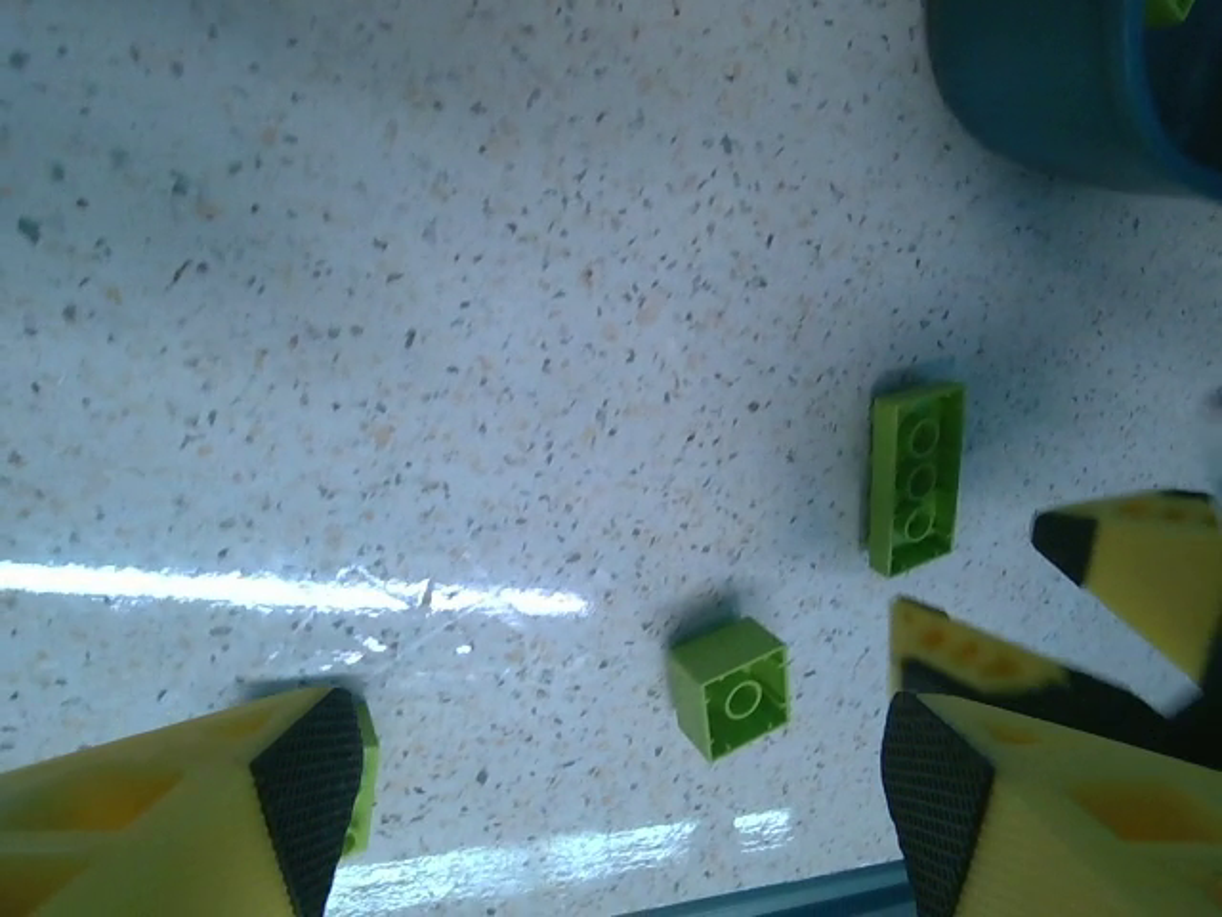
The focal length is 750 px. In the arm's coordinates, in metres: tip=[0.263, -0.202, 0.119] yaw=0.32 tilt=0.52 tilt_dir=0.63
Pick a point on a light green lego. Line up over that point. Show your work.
Light green lego: pixel (919, 421)
Spot straight below the gripper: (413, 475)
Gap right in the image ~ 0.159 m
Gap up in the image ~ -0.003 m
Image right, in the arm's axes = (cos(yaw), sin(yaw)) = (cos(0.32), sin(0.32)) = (0.949, 0.315)
Image up, in the arm's axes = (-sin(yaw), cos(yaw)) = (-0.315, 0.949)
Move = gap right * image right + gap up * image up = 0.159 * (0.949, 0.315) + (-0.003) * (-0.315, 0.949) = (0.152, 0.047) m
Goal = tip + move = (0.263, -0.202) + (0.152, 0.047) = (0.415, -0.155) m
Length of the move = sqrt(0.152**2 + 0.047**2) = 0.159 m
Lined up before moving (within 0.02 m)? 0.159 >= 0.02, so no
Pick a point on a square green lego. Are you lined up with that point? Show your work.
Square green lego: pixel (728, 677)
Spot straight below the gripper: (413, 475)
Gap right in the image ~ 0.086 m
Gap up in the image ~ -0.075 m
Image right, in the arm's axes = (cos(yaw), sin(yaw)) = (cos(0.32), sin(0.32)) = (0.949, 0.315)
Image up, in the arm's axes = (-sin(yaw), cos(yaw)) = (-0.315, 0.949)
Move = gap right * image right + gap up * image up = 0.086 * (0.949, 0.315) + (-0.075) * (-0.315, 0.949) = (0.105, -0.044) m
Goal = tip + move = (0.263, -0.202) + (0.105, -0.044) = (0.368, -0.246) m
Length of the move = sqrt(0.105**2 + (-0.044)**2) = 0.114 m
Lined up (within 0.02 m)? 0.114 >= 0.02, so no
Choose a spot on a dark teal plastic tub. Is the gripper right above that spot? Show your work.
Dark teal plastic tub: pixel (1083, 94)
Spot straight below the gripper: (413, 475)
Gap right in the image ~ 0.151 m
Gap up in the image ~ 0.088 m
Image right, in the arm's axes = (cos(yaw), sin(yaw)) = (cos(0.32), sin(0.32)) = (0.949, 0.315)
Image up, in the arm's axes = (-sin(yaw), cos(yaw)) = (-0.315, 0.949)
Move = gap right * image right + gap up * image up = 0.151 * (0.949, 0.315) + 0.088 * (-0.315, 0.949) = (0.116, 0.131) m
Goal = tip + move = (0.263, -0.202) + (0.116, 0.131) = (0.379, -0.071) m
Length of the move = sqrt(0.116**2 + 0.131**2) = 0.175 m
Lined up (within 0.02 m)? 0.175 >= 0.02, so no
